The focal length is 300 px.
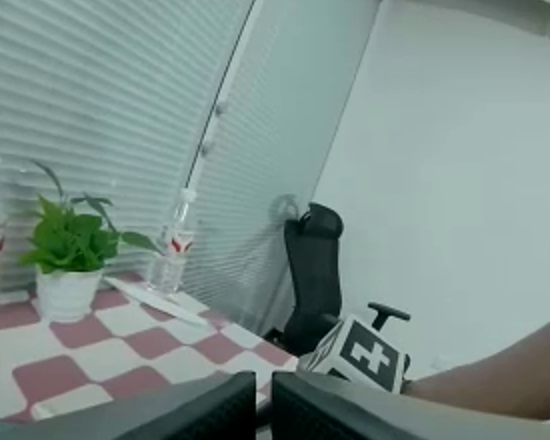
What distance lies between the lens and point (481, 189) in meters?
1.568

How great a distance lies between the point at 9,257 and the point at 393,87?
1940 mm

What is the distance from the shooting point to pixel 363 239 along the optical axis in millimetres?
1738

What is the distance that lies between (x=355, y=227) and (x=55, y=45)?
5.372ft

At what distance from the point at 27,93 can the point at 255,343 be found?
0.580m

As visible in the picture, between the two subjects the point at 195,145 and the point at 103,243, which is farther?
the point at 195,145

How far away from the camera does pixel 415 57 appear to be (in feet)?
5.436

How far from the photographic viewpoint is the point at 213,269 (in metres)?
1.062

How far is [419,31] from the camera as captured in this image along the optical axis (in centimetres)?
165.0

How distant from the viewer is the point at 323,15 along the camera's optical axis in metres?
1.065

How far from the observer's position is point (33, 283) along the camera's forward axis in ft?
1.462

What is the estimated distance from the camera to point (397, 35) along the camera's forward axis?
5.519 ft

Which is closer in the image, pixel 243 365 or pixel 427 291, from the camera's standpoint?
pixel 243 365

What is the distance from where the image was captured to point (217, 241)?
1.010m

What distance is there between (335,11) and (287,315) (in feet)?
5.824

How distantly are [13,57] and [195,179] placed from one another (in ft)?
1.616

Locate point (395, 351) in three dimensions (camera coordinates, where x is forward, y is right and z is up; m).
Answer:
(0.243, 0.106, -0.114)

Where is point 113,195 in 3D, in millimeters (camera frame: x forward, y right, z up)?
(567, -331, 52)

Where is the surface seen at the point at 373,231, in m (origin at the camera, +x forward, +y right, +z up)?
(1.722, 0.574, -0.064)

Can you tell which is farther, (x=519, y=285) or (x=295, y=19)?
(x=519, y=285)

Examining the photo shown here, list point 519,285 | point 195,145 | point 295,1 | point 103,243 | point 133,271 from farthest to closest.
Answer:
point 519,285, point 295,1, point 195,145, point 133,271, point 103,243

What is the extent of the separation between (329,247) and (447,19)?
5.481ft

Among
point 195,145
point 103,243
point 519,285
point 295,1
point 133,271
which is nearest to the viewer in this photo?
point 103,243
